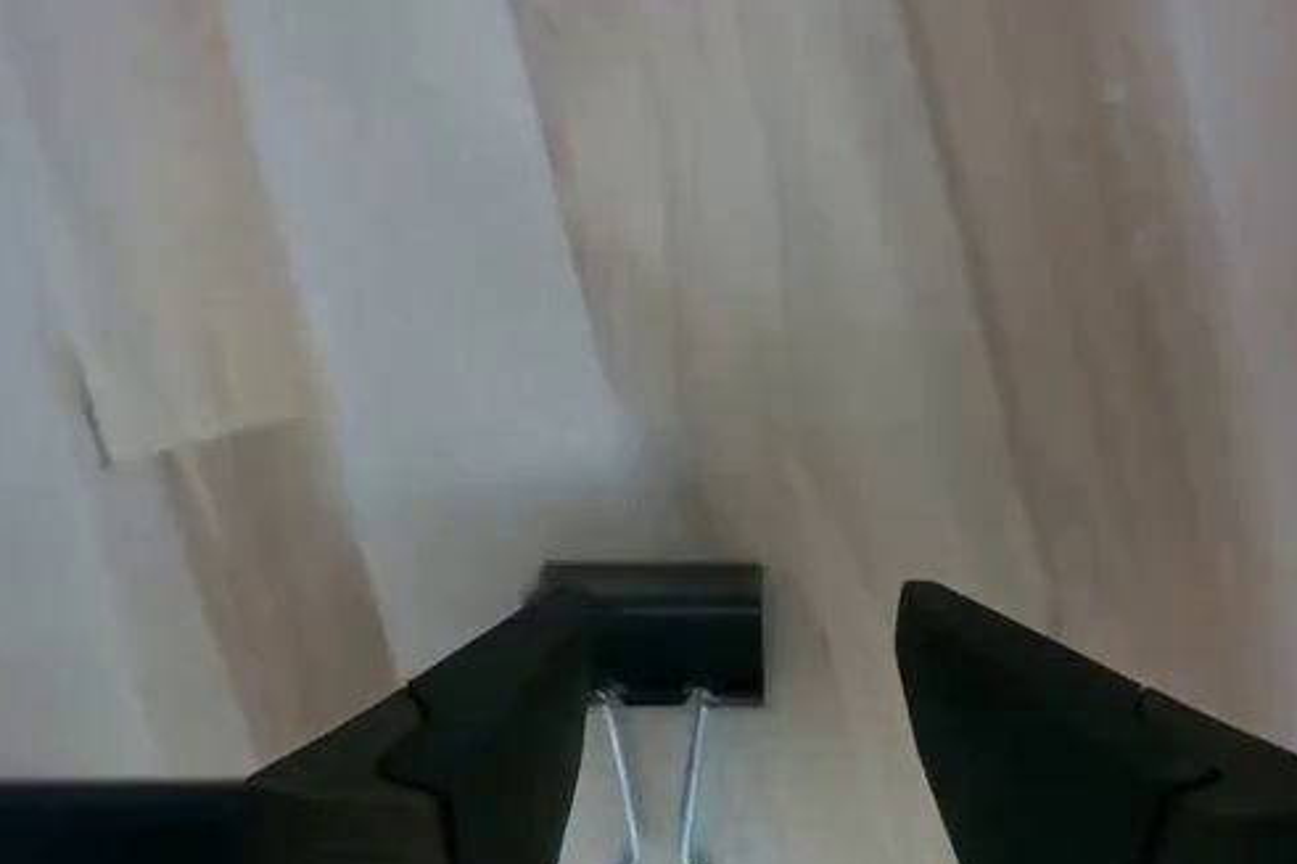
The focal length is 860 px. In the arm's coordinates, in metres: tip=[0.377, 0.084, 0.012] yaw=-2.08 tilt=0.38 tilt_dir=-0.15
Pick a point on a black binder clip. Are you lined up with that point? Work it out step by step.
Black binder clip: pixel (653, 635)
Going straight down, the gripper lands at: (753, 616)
Offset right in the picture ≈ -0.013 m
Offset up in the picture ≈ -0.003 m
Picture right, in the arm's axes = (cos(yaw), sin(yaw)) = (cos(-2.08), sin(-2.08)) = (-0.487, -0.873)
Picture up, in the arm's axes = (-sin(yaw), cos(yaw)) = (0.873, -0.487)
Move = offset right × picture right + offset up × picture up = -0.013 × (-0.487, -0.873) + (-0.003) × (0.873, -0.487) = (0.004, 0.013) m
Goal = tip + move = (0.377, 0.084) + (0.004, 0.013) = (0.381, 0.097) m
Distance to move = √(0.004² + 0.013²) = 0.014 m
Lined up (within 0.02 m)? 0.014 < 0.02, so yes
